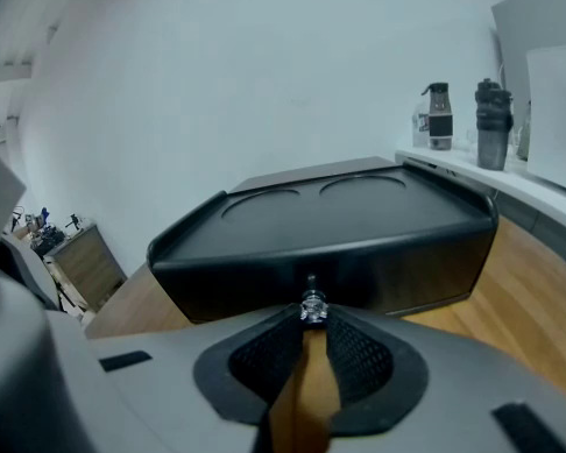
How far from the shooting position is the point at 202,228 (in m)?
0.163

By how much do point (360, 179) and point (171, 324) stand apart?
24.6 centimetres

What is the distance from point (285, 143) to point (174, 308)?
2.281ft

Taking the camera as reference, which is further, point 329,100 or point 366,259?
point 329,100

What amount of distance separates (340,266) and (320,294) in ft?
0.091

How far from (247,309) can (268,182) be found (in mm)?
541

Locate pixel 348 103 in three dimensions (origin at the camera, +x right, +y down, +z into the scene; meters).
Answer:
(0.245, -0.492, 0.578)

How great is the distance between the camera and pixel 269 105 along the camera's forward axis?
25.11 inches

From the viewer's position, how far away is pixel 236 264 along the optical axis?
0.106 m

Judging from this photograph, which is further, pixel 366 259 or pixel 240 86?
pixel 240 86

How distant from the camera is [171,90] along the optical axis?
652 millimetres

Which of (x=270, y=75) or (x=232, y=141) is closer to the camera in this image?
(x=270, y=75)

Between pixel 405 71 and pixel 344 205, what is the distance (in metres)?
0.810

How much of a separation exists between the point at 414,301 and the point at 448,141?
2.238 ft

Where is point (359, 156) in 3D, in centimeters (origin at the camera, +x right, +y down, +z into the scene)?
(31.8, -30.0, 67.3)

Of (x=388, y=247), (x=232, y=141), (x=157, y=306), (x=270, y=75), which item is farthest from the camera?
(x=232, y=141)

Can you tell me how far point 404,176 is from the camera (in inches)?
5.80

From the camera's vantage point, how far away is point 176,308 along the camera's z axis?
0.177 meters

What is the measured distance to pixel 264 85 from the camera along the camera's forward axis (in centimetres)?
60.1

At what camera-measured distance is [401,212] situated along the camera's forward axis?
0.108m

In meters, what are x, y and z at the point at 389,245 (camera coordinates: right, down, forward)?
(0.055, 0.010, 0.082)

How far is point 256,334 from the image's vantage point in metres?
0.072

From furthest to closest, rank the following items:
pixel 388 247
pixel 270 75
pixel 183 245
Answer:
pixel 270 75
pixel 183 245
pixel 388 247
